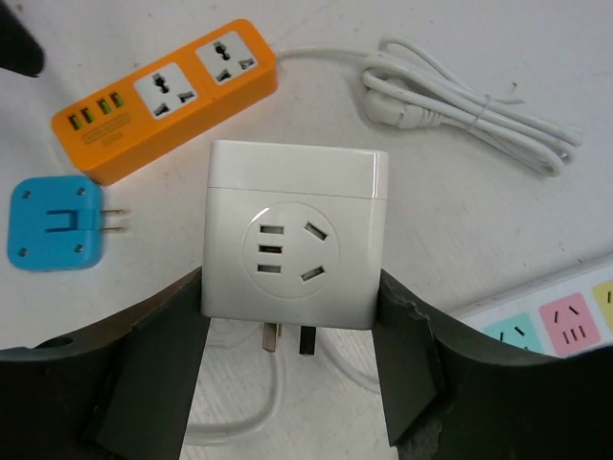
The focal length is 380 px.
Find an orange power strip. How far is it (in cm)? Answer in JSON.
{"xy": [168, 96], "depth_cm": 25.9}
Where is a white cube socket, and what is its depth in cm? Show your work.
Pixel: (292, 235)
Edges: (204, 242), (382, 255)
Span in the image = sqrt((382 - 204)^2 + (255 - 242)^2) = 178 px
Physical span: about 5.7 cm
Depth = focal length * physical span / span in the image = 380 * 5.7 / 178 = 12.2 cm
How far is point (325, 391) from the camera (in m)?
0.257
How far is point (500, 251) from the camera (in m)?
0.285
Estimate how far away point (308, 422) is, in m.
0.252
